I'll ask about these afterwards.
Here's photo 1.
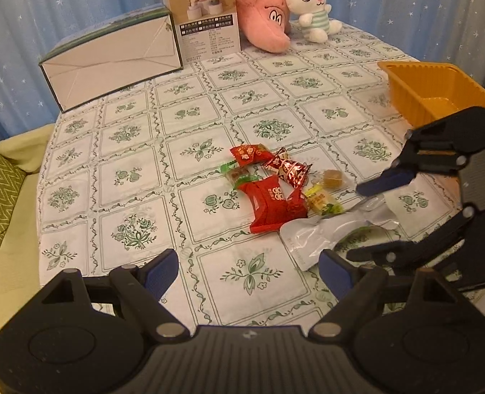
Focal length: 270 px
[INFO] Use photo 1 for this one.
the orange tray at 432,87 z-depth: 37.5cm
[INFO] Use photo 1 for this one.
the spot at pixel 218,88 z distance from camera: 43.0cm
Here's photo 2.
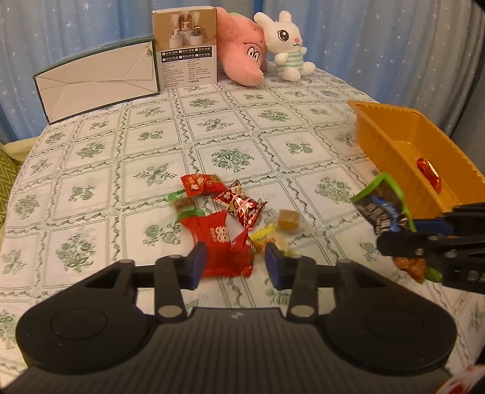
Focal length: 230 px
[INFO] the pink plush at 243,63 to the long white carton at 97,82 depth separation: 7.9cm
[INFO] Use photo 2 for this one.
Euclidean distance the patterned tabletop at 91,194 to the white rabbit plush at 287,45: 50.1cm
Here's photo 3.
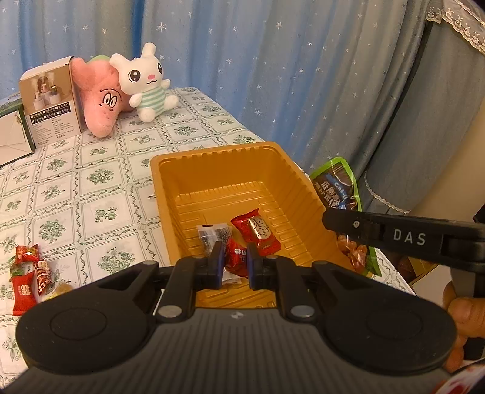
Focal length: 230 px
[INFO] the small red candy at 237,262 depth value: 13.1cm
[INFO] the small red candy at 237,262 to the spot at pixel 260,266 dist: 3.3cm
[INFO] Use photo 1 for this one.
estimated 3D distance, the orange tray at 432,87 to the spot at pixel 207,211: 45.4cm
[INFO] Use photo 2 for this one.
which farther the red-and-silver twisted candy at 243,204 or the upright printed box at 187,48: The upright printed box
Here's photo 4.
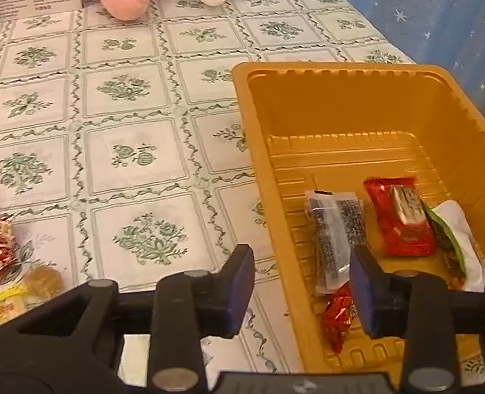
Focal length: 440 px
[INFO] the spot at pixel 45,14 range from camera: 51.0cm
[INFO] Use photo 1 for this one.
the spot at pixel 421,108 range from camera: 29.1cm
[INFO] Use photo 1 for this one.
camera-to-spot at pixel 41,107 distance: 82.6cm
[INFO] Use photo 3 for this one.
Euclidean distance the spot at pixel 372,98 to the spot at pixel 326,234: 94.7cm
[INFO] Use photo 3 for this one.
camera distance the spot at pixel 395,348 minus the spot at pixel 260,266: -6.5cm
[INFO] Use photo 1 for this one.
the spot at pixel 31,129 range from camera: 88.2cm
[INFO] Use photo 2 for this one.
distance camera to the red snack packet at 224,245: 18.3cm
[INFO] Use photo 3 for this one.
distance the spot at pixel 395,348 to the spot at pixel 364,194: 131.7cm
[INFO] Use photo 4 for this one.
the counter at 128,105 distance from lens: 40.4cm
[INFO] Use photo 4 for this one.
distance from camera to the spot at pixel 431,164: 39.4cm
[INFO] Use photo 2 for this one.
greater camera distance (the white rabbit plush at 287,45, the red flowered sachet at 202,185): The white rabbit plush
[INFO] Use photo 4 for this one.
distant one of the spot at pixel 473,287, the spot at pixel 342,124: The spot at pixel 342,124
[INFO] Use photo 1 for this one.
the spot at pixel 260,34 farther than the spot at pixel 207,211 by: 20.0cm
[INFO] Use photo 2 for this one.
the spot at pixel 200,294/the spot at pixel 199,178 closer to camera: The spot at pixel 200,294
